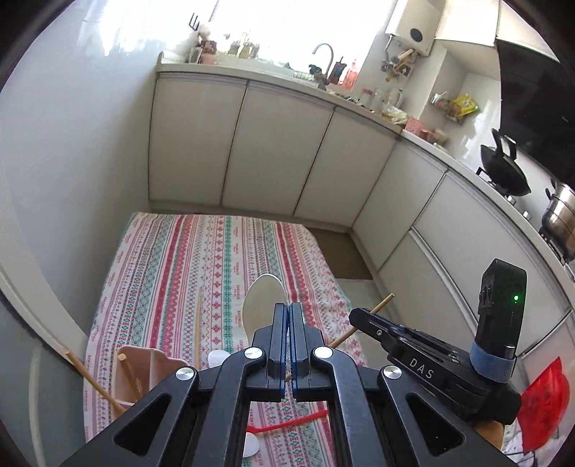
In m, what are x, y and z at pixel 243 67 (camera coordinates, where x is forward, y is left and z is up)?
(1.002, 0.283, 1.155)

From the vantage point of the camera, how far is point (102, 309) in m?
0.328

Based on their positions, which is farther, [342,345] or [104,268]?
[104,268]

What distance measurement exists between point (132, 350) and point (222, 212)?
0.993m

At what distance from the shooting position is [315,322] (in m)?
0.493

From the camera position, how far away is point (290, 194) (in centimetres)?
112.3

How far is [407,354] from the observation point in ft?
0.380

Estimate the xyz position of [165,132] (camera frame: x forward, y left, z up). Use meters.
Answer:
(0.765, 0.546, 0.529)

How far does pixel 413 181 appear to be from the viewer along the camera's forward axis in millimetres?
879

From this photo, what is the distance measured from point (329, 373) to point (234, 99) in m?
0.977

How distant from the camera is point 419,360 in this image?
10.7 cm

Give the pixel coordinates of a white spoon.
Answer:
[264, 298]

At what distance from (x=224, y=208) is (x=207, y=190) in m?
0.138

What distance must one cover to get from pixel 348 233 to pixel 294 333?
138.9cm

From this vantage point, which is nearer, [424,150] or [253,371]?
[253,371]

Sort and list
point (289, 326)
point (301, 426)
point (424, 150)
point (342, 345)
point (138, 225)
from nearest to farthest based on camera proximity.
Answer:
point (289, 326) < point (301, 426) < point (342, 345) < point (138, 225) < point (424, 150)

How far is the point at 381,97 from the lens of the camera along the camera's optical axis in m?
1.136

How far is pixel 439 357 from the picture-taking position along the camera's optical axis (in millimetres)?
110
